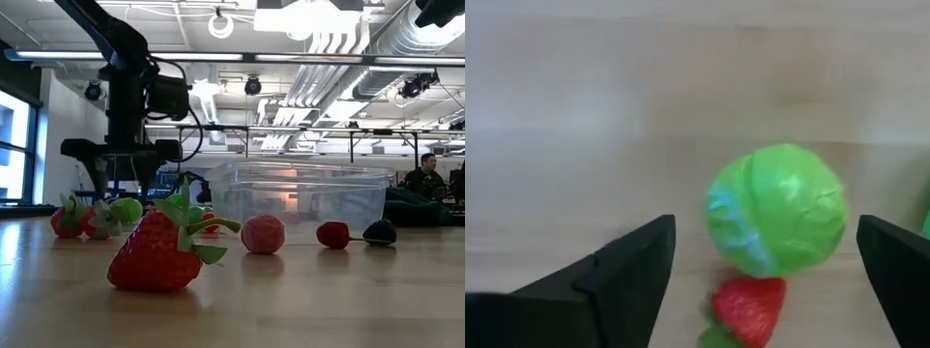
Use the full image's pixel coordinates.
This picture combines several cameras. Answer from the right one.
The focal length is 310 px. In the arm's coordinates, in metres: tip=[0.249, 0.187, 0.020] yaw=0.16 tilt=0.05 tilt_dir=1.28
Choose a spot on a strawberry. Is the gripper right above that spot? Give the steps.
Strawberry: pixel (748, 310)
Spot straight below the gripper: (774, 231)
Error right in the image ≈ -0.009 m
Error up in the image ≈ -0.044 m
Image right, in the arm's axes = (cos(yaw), sin(yaw)) = (cos(0.16), sin(0.16)) = (0.987, 0.159)
Image up, in the arm's axes = (-sin(yaw), cos(yaw)) = (-0.159, 0.987)
Move = error right * image right + error up * image up = -0.009 * (0.987, 0.159) + (-0.044) * (-0.159, 0.987) = (-0.002, -0.045) m
Target = tip + move = (0.249, 0.187) + (-0.002, -0.045) = (0.247, 0.142) m
Distance to move = sqrt((-0.002)^2 + (-0.045)^2) = 0.045 m
Lined up (within 0.02 m)? 0.045 >= 0.02, so no
